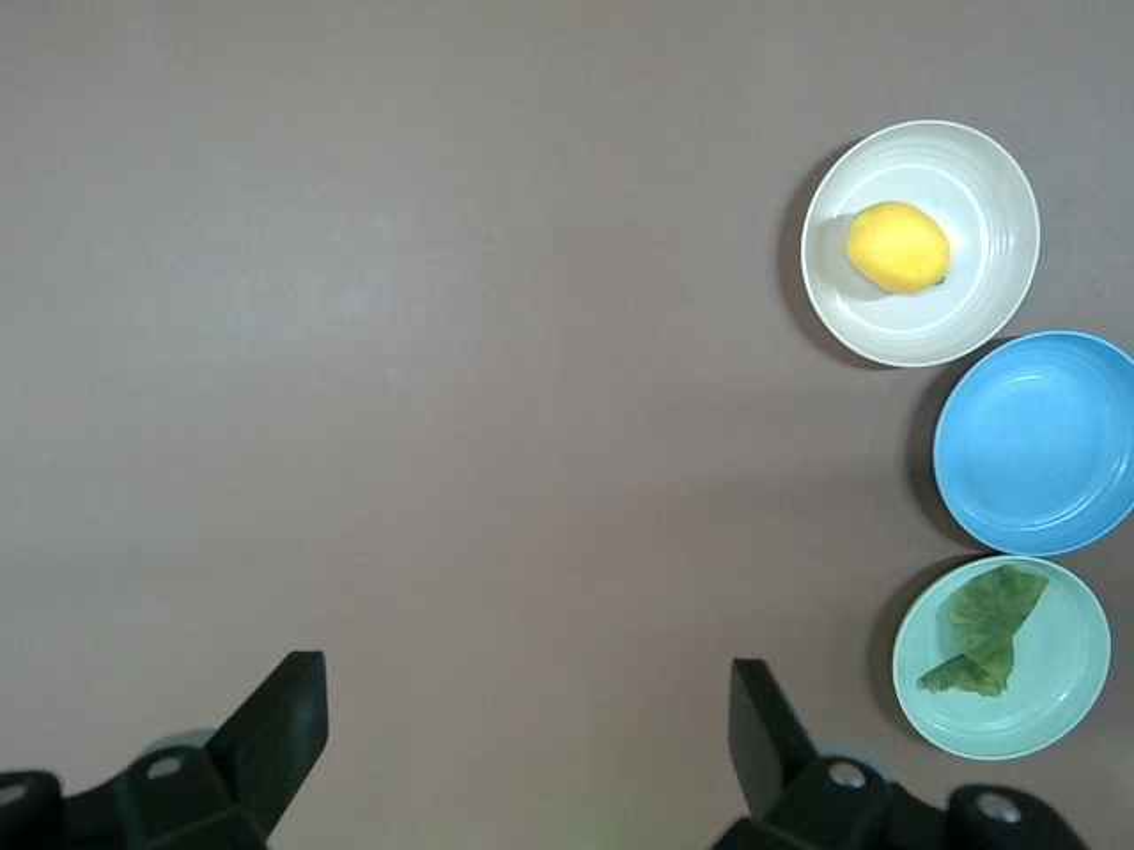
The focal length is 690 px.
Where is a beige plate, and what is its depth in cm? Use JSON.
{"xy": [984, 192], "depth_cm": 56.5}
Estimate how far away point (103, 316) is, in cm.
58.2
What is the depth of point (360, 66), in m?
0.556
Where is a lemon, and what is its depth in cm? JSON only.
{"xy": [895, 248], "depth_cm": 52.2}
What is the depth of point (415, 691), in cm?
63.8
